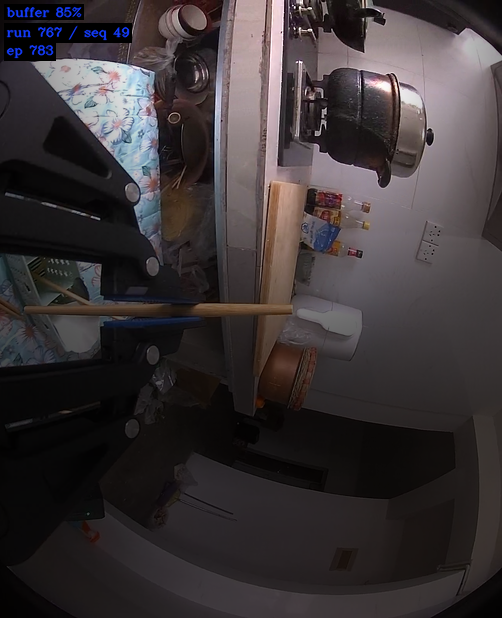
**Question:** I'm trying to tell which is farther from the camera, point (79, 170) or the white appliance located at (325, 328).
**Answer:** The white appliance located at (325, 328).

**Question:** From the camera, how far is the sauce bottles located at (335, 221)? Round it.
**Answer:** About 31 inches.

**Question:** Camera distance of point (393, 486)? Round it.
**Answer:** About 104 inches.

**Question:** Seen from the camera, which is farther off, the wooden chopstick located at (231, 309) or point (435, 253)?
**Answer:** Point (435, 253).

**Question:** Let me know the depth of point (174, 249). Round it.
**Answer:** About 29 inches.

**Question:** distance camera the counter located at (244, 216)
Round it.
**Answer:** About 15 inches.

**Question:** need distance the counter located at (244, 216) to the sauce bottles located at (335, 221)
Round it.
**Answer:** About 21 inches.

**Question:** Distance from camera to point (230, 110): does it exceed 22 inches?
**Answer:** No.

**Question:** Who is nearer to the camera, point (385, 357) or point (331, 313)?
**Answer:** Point (331, 313).

